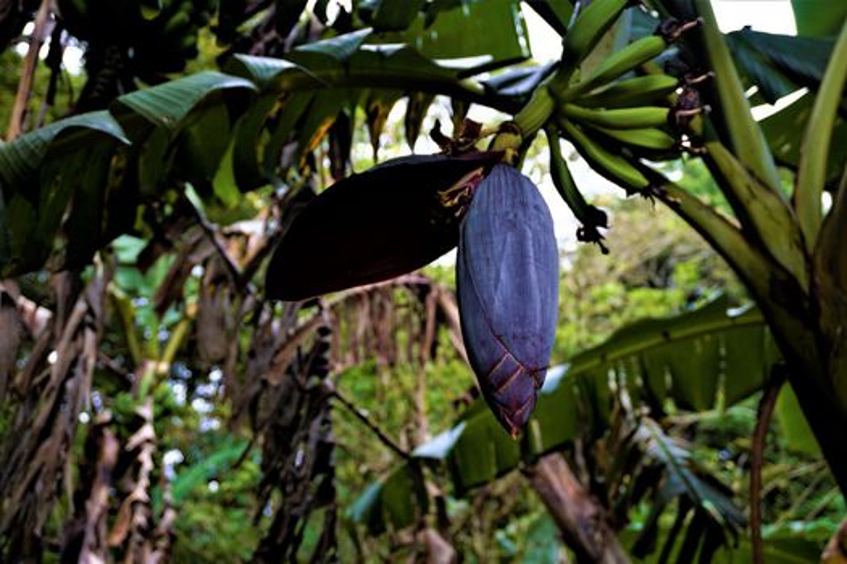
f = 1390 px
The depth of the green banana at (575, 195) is 1.23 m.
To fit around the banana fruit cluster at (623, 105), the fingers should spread 0.17 m.
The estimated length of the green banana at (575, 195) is 0.12 m.
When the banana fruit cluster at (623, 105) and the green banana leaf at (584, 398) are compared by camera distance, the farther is the green banana leaf.
